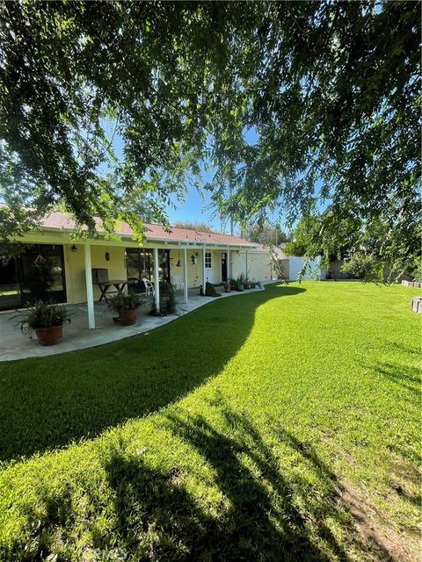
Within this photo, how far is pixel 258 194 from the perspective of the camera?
223cm

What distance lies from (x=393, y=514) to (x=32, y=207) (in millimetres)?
4674

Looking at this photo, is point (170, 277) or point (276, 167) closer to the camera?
point (276, 167)

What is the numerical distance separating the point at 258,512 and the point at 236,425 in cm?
98

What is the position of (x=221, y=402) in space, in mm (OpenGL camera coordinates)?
(136, -1632, -3326)

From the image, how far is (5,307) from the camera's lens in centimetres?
828

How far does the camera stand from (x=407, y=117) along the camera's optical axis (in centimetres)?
201

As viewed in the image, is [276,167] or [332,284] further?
[332,284]

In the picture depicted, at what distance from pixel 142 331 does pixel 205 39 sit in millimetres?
5830

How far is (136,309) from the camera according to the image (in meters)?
7.05

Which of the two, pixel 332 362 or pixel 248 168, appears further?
pixel 332 362

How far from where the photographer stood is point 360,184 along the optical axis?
7.02 ft

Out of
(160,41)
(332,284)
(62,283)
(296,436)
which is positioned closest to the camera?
(160,41)

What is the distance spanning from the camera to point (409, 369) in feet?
14.3

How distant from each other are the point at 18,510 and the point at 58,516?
334mm

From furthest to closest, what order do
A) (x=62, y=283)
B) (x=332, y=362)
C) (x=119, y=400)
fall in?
(x=62, y=283) > (x=332, y=362) > (x=119, y=400)

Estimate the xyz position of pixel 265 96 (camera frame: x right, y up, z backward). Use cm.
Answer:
(47, 158, -212)

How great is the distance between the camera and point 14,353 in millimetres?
5004

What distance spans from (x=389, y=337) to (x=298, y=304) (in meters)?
4.24

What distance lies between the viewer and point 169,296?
352 inches

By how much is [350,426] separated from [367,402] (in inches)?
26.7

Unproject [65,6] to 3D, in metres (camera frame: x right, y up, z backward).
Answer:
(-1.20, 2.27, -2.05)

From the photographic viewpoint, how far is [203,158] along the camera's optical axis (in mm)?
2541
